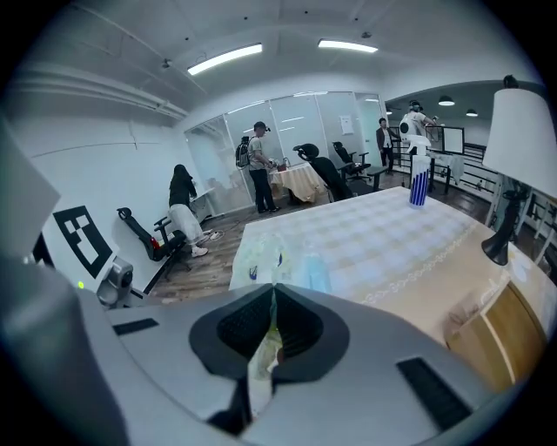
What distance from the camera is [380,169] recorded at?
3.298 feet

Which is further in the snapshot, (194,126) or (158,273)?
(194,126)

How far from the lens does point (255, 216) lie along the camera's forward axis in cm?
273.4

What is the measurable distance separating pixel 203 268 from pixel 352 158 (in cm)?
395.8

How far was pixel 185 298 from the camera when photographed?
116.4 cm

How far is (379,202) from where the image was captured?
0.447m

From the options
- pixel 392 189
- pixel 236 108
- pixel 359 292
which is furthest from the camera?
pixel 236 108

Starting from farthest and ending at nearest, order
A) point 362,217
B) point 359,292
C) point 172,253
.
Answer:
point 172,253 > point 362,217 > point 359,292

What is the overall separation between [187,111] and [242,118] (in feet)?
4.744

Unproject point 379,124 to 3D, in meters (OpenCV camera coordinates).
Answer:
(2.852, -2.675, 2.569)

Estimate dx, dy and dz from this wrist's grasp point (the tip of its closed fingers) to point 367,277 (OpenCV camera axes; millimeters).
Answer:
(185, 57, 109)

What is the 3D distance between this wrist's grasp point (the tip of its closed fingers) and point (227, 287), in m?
1.377

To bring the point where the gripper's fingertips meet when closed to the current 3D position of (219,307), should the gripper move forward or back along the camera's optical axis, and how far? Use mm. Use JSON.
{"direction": "back", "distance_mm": 44}

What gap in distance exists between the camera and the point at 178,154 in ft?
8.528

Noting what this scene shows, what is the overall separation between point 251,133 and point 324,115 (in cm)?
186.6

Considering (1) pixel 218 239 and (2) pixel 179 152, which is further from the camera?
(2) pixel 179 152

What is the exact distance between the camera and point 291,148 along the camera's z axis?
293.9 cm

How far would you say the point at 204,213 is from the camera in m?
3.215

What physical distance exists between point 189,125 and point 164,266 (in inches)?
128.41

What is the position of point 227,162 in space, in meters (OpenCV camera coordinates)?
(-1.226, -1.476, 3.041)

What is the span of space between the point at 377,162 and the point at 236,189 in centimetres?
418.4

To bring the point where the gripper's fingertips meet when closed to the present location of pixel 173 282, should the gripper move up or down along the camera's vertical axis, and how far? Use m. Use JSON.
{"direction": "down", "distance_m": 0.783}

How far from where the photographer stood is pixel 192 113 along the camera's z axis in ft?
7.805

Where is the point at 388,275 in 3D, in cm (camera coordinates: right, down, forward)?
(21.8, 10.6, 19.9)

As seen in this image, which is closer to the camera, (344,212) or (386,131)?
(344,212)

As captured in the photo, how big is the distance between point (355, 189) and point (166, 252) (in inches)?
100.68

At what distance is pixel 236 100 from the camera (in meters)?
2.381
